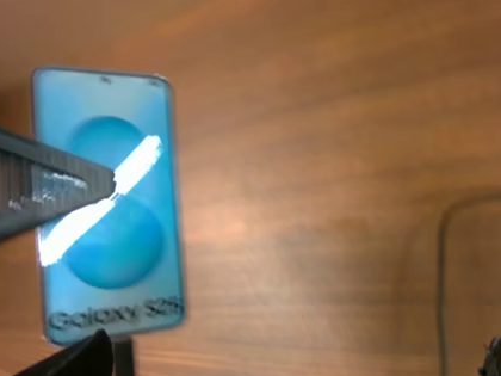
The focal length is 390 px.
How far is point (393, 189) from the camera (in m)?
0.40
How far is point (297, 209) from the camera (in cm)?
44.5
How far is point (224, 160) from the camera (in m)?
0.51
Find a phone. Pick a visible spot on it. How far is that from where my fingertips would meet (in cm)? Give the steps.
Where the fingertips would meet: at (297, 355), depth ~ 9.5 cm
Phone: at (109, 250), depth ~ 20.3 cm
Forward = object depth - fingertip depth = 20.3 - 9.5 = 10.8 cm
Right of the fingertips ~ -9.9 cm
Down from the fingertips ~ -1.6 cm
Straight-line distance = sqrt(forward**2 + right**2 + down**2) = sqrt(10.8**2 + (-9.9)**2 + (-1.6)**2) = 14.7 cm
